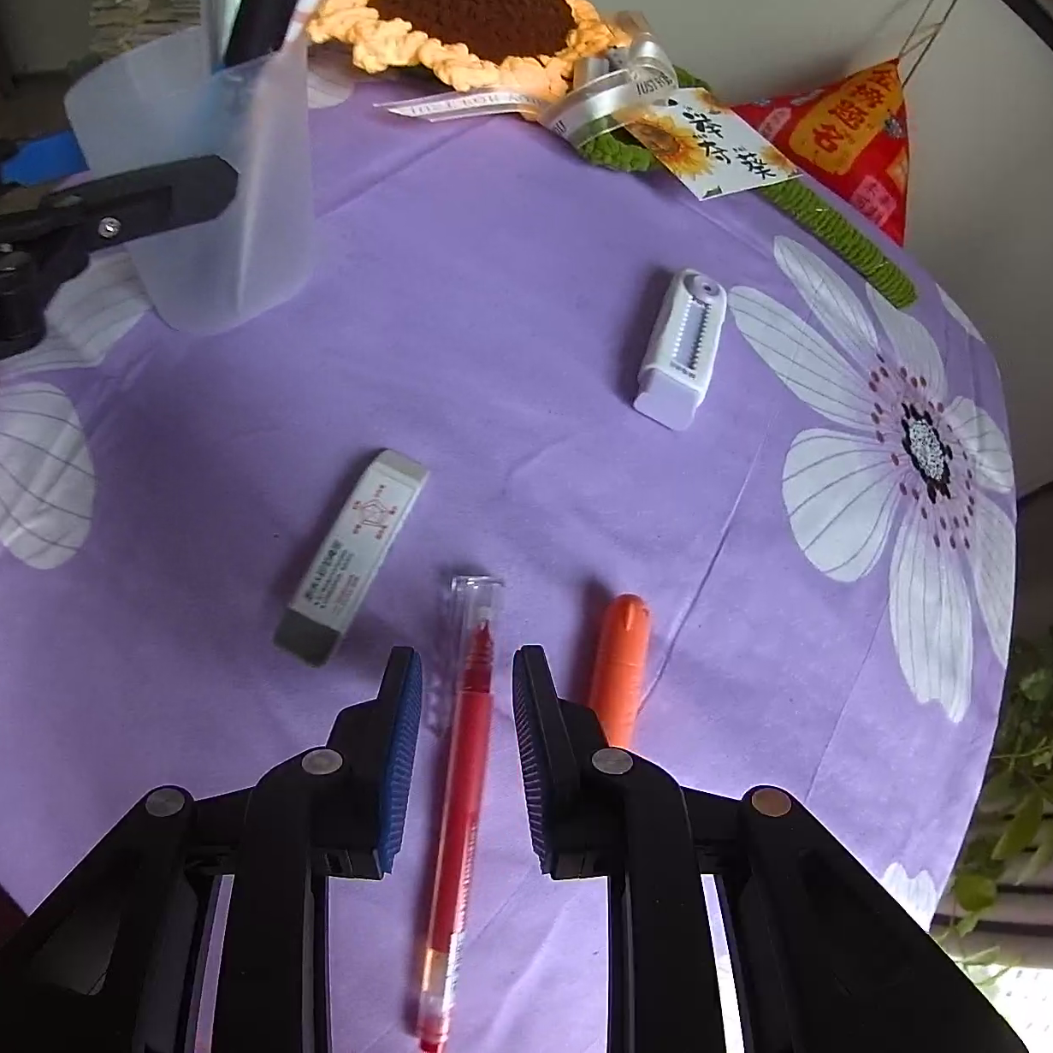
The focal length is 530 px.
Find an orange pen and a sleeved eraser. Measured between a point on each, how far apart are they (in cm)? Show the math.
Orange pen: at (619, 668), depth ~ 13.3 cm
Sleeved eraser: at (350, 559), depth ~ 13.5 cm
Gap across the image ~ 7.7 cm
Depth gap = 13.5 - 13.3 = 0.2 cm
Distance = sqrt(gap across the image**2 + depth gap**2) = sqrt(7.7**2 + 0.2**2) = 7.7 cm
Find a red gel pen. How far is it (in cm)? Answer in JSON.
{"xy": [464, 797], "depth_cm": 12.0}
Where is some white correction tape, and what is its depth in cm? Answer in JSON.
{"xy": [680, 346], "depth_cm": 17.1}
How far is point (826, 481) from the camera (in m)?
0.178
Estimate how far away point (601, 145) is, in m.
0.201
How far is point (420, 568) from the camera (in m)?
0.146
